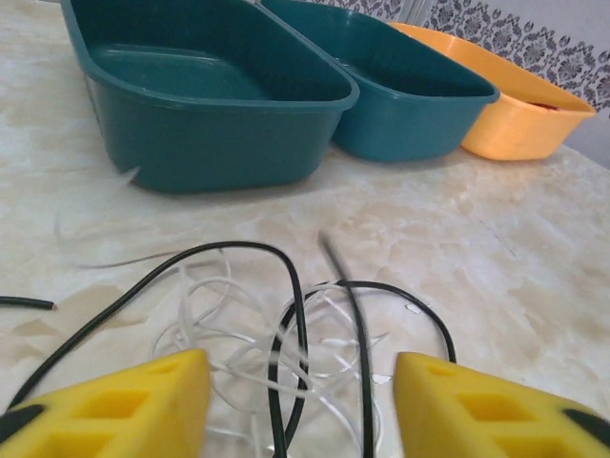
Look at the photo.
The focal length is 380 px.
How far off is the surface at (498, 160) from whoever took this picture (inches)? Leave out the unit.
15.4
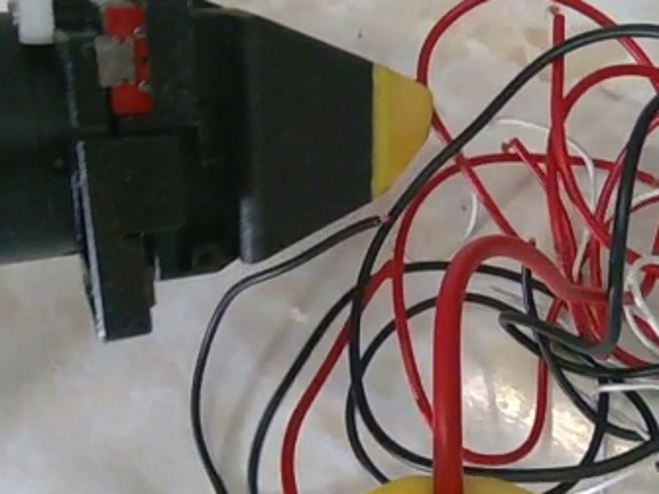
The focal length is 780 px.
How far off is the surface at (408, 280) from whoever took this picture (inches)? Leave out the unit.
10.8
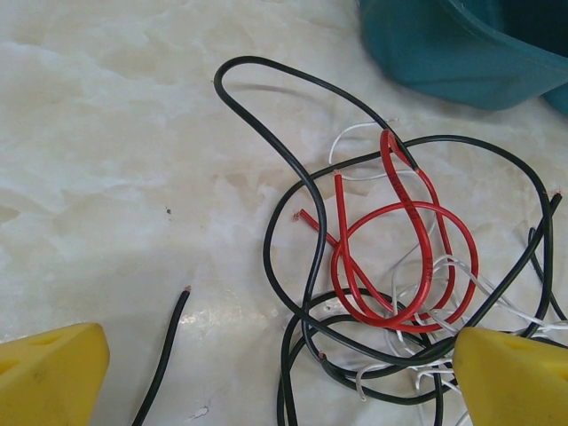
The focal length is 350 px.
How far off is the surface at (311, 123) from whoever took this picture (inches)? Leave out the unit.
7.8
